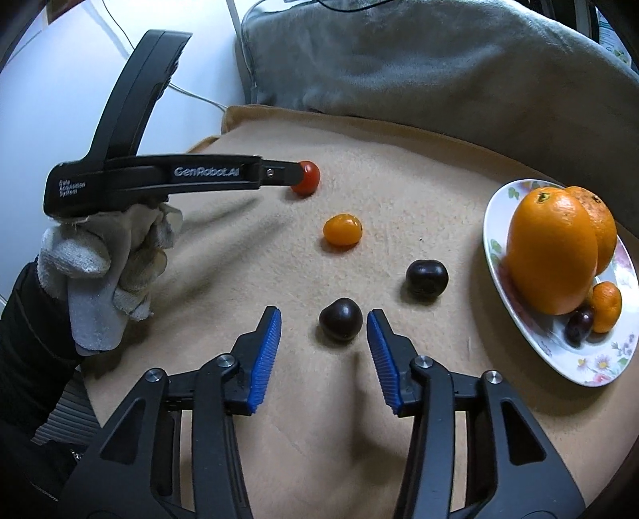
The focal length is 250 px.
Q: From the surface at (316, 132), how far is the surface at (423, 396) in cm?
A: 31.9
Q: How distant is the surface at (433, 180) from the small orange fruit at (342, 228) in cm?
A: 11.2
